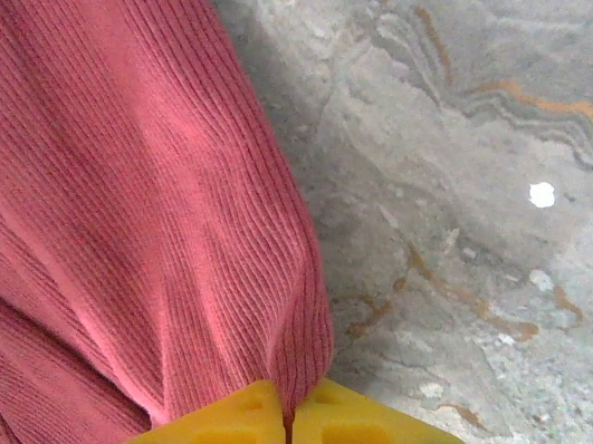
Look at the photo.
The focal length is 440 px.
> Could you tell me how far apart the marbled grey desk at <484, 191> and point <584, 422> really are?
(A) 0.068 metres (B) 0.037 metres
A
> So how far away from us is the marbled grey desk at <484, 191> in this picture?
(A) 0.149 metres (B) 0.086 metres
B
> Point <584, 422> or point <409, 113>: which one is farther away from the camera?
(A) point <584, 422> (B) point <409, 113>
A
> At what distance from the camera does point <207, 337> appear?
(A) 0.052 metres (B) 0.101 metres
B
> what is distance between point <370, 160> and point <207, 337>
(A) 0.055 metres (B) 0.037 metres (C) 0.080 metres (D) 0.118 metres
A
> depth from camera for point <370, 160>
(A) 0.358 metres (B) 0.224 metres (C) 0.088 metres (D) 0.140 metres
C
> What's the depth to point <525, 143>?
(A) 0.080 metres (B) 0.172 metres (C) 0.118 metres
A
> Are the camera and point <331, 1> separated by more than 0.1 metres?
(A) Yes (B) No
B
